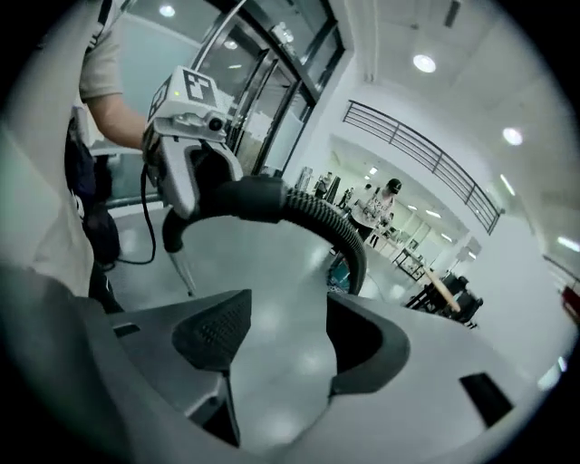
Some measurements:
Where along the depth axis is the spot at pixel column 330, row 246, counting from the camera? Give it in centimetres. Round it. Answer in a sentence.

From the lens, the spot at pixel column 330, row 246 is about 255 cm away.

Where along the depth axis is the spot at pixel column 362, row 113, counting from the camera? Give it in centimetres. Round it. Answer in a sentence.

From the lens, the spot at pixel column 362, row 113 is about 310 cm away.

Where along the depth axis is the spot at pixel column 321, row 145, counting from the camera? Give it in centimetres. Round it. Answer in a sentence.

From the lens, the spot at pixel column 321, row 145 is about 353 cm away.

